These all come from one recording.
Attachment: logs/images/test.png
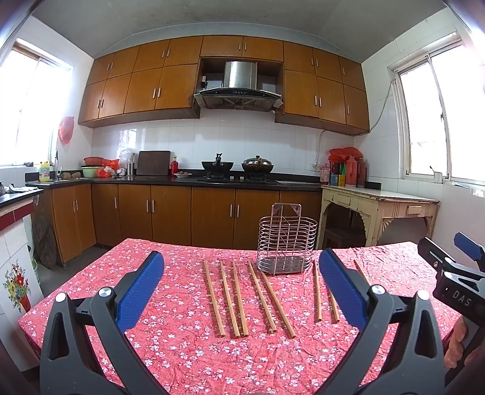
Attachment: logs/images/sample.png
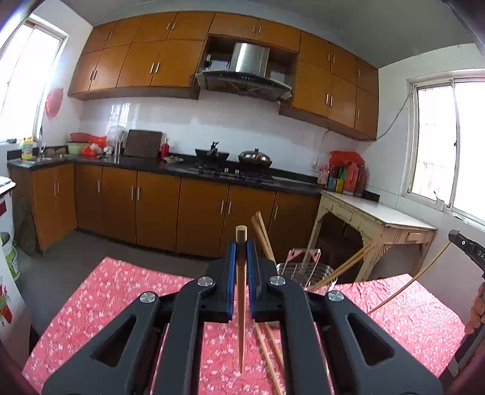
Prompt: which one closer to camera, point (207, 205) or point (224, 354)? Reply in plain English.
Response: It's point (224, 354).

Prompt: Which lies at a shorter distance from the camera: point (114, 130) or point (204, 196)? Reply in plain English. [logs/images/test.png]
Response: The closer one is point (204, 196).

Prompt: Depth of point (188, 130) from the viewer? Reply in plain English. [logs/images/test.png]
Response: 1.99 metres.

